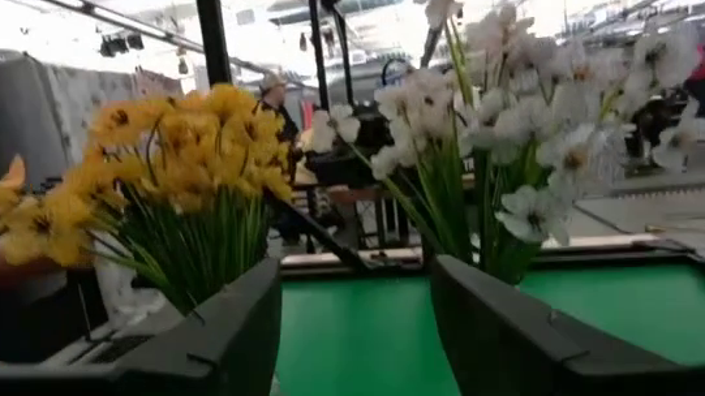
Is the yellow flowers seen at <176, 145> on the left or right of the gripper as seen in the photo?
left
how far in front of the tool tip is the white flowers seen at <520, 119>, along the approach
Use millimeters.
162
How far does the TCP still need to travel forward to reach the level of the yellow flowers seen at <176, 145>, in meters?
0.181
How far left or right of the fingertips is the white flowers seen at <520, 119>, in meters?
right by 0.116
